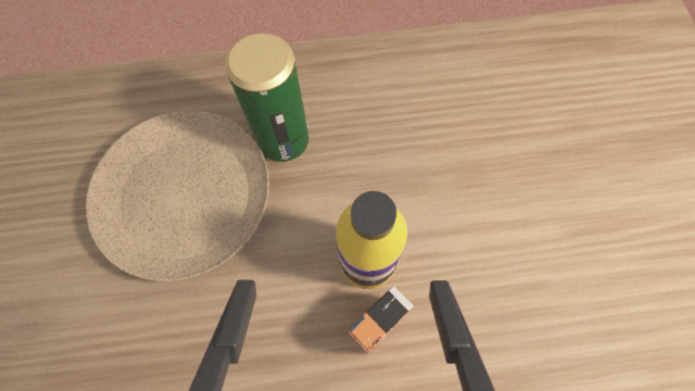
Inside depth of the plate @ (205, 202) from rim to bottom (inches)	0.7
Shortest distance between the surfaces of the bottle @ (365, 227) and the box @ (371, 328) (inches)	0.5
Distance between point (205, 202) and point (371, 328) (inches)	8.2
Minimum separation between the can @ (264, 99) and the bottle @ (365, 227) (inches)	3.9
